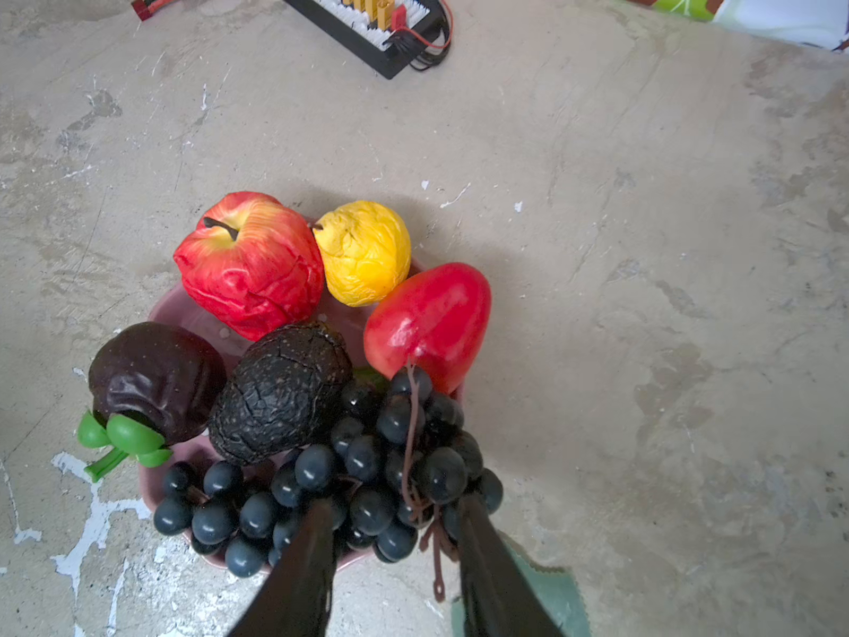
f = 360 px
Q1. Should you shift left or right to be lined up with the fruit bowl at (175,310)?
1) right 2) left
A1. 2)

Q2. How far must I push the gripper forward so the fingertips line up with the fruit bowl at (175,310)?
1) 14.1 centimeters 2) 9.1 centimeters
A2. 1)

Q3. What depth does the camera see the green leaf at (132,436) at?
1) 3.6 centimeters 2) 5.9 centimeters 3) 9.7 centimeters 4) 15.9 centimeters
A3. 4)

Q4. Should the hand be moved left or right to match up with the green leaf at (132,436)?
1) left 2) right
A4. 1)

